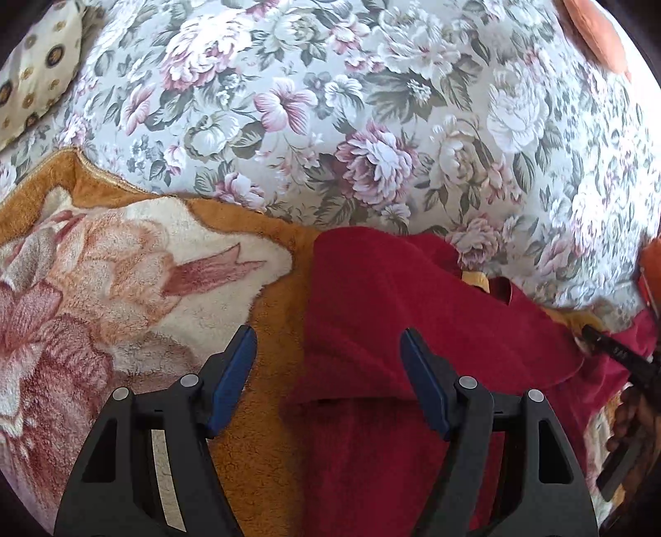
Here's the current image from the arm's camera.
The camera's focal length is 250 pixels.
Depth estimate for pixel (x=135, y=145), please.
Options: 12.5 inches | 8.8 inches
8.8 inches
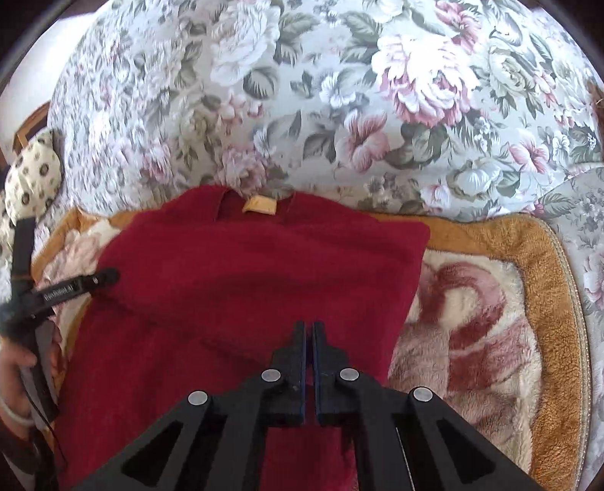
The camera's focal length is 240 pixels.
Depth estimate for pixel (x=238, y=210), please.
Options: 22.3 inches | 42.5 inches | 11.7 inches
11.7 inches
